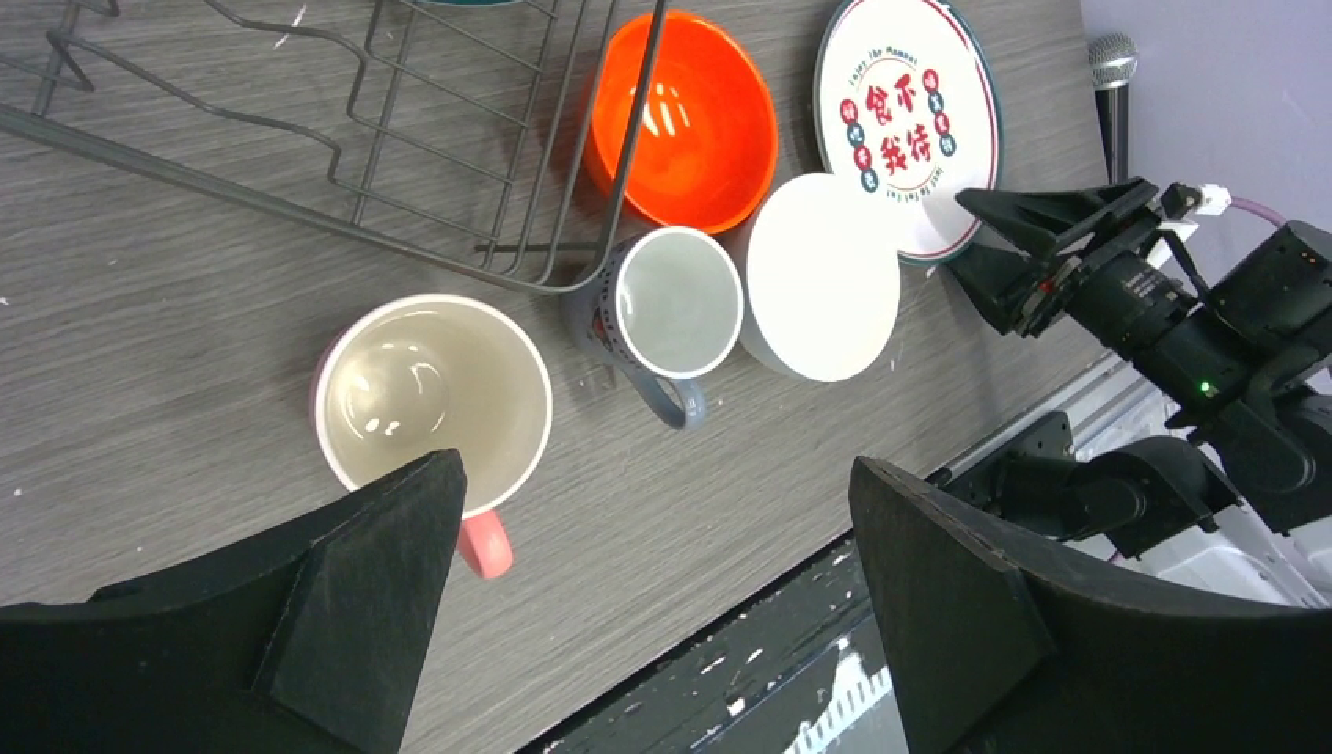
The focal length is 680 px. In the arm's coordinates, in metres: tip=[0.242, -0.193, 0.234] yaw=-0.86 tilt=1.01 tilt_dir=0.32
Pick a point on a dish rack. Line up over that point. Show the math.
Dish rack: at (511, 250)
Spot straight below the gripper: (432, 426)
Error right in the image ~ 0.037 m
Error up in the image ~ 0.090 m
Image right, in the arm's axes = (cos(yaw), sin(yaw)) = (cos(-0.86), sin(-0.86)) = (0.652, -0.758)
Image up, in the arm's axes = (-sin(yaw), cos(yaw)) = (0.758, 0.652)
Move = error right * image right + error up * image up = 0.037 * (0.652, -0.758) + 0.090 * (0.758, 0.652) = (0.092, 0.031) m
Target = tip + move = (0.242, -0.193) + (0.092, 0.031) = (0.334, -0.162) m
Length of the move = sqrt(0.092**2 + 0.031**2) = 0.097 m
Lined up to begin with (within 0.02 m)? 0.097 >= 0.02, so no
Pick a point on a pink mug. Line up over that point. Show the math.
Pink mug: at (432, 377)
Spot straight below the gripper: (432, 426)
Error right in the image ~ -0.001 m
Error up in the image ~ 0.023 m
Image right, in the arm's axes = (cos(yaw), sin(yaw)) = (cos(-0.86), sin(-0.86)) = (0.652, -0.758)
Image up, in the arm's axes = (-sin(yaw), cos(yaw)) = (0.758, 0.652)
Move = error right * image right + error up * image up = -0.001 * (0.652, -0.758) + 0.023 * (0.758, 0.652) = (0.017, 0.016) m
Target = tip + move = (0.242, -0.193) + (0.017, 0.016) = (0.259, -0.177) m
Length of the move = sqrt(0.017**2 + 0.016**2) = 0.023 m
Lined up to begin with (within 0.02 m)? 0.023 >= 0.02, so no
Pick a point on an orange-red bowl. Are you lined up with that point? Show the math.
Orange-red bowl: at (706, 156)
Spot straight below the gripper: (432, 426)
Error right in the image ~ 0.139 m
Error up in the image ~ 0.149 m
Image right, in the arm's axes = (cos(yaw), sin(yaw)) = (cos(-0.86), sin(-0.86)) = (0.652, -0.758)
Image up, in the arm's axes = (-sin(yaw), cos(yaw)) = (0.758, 0.652)
Move = error right * image right + error up * image up = 0.139 * (0.652, -0.758) + 0.149 * (0.758, 0.652) = (0.204, -0.008) m
Target = tip + move = (0.242, -0.193) + (0.204, -0.008) = (0.446, -0.201) m
Length of the move = sqrt(0.204**2 + (-0.008)**2) = 0.204 m
Lined up (within 0.02 m)? 0.204 >= 0.02, so no
